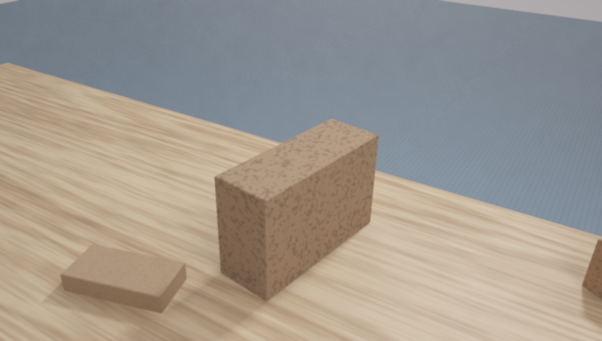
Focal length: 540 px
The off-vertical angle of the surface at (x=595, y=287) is 0°.
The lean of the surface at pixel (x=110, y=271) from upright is 90°.
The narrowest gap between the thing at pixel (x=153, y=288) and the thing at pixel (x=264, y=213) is 1.1 inches.
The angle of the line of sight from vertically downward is 61°.
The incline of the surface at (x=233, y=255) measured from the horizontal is 90°.
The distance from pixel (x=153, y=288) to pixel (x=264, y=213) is 4.3 inches.
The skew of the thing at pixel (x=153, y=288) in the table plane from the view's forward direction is 75°.
